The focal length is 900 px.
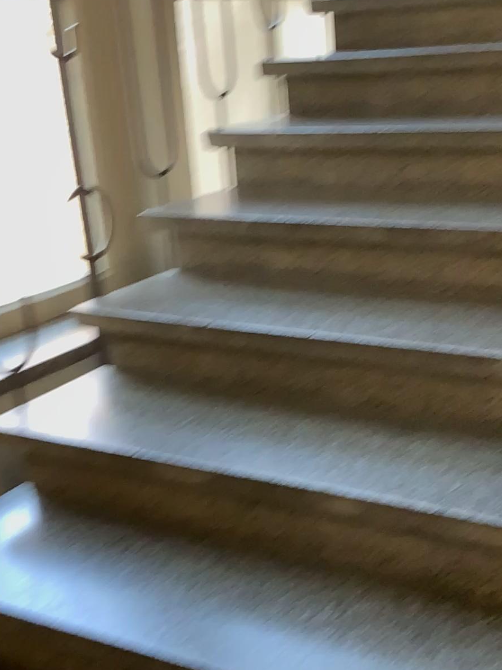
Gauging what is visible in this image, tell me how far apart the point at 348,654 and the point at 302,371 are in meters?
0.65

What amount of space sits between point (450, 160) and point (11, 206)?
1138 millimetres

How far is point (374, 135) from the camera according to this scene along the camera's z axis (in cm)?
227

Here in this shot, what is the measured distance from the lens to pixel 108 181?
2.29 meters

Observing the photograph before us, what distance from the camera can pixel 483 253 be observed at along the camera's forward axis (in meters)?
1.91

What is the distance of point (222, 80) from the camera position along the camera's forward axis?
323cm

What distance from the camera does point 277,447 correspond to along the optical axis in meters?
1.70

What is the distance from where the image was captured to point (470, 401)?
167 cm

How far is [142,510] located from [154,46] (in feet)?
4.84

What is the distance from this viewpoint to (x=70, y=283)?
271 cm

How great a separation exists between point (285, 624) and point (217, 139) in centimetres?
147

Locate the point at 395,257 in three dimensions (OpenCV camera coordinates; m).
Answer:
(0.32, -0.17, 2.02)

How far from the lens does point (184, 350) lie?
76.6 inches

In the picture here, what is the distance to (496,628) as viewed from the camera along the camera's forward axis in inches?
54.0

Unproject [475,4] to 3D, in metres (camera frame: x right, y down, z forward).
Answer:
(0.69, -1.01, 2.79)

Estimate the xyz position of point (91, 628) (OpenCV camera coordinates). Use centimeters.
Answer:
(-26, 48, 145)
